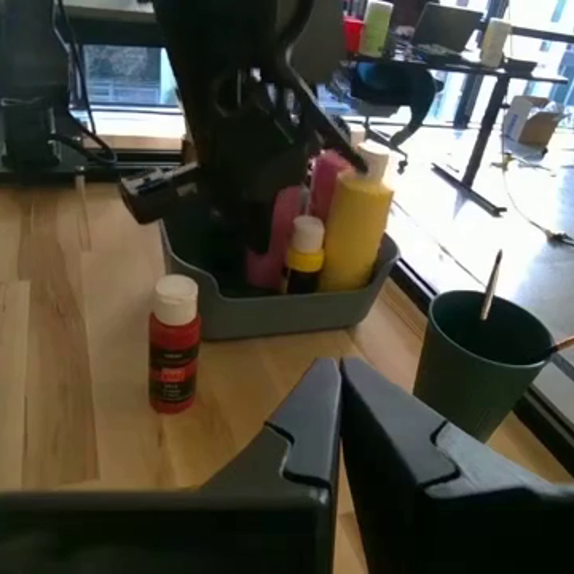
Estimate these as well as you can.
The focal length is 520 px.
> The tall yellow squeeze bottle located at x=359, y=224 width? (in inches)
Somewhere near 2.0 in.
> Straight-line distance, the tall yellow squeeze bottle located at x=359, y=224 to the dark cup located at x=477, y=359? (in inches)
approx 6.5 in
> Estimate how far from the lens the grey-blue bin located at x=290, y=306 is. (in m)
The depth is 0.437 m.
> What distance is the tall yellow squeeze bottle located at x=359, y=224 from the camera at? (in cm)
Roughly 42.9 cm.
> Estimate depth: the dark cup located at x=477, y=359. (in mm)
Its depth is about 308 mm.
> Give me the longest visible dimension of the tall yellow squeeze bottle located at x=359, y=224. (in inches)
Approximately 5.0 in.
